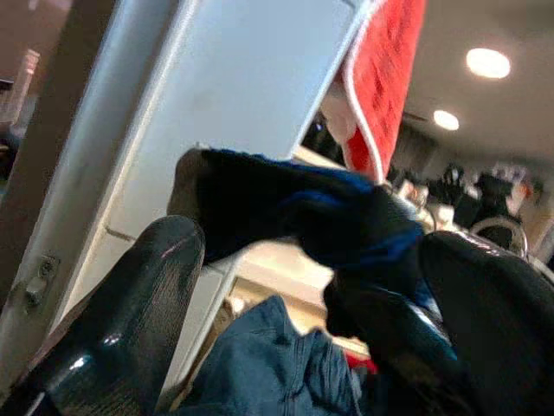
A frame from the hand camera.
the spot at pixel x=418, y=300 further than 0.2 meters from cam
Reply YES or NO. NO.
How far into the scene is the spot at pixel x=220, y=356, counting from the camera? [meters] 0.404 meters.
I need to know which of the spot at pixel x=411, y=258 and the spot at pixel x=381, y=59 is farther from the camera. The spot at pixel x=381, y=59.
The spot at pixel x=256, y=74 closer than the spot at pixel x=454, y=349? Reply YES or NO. NO.
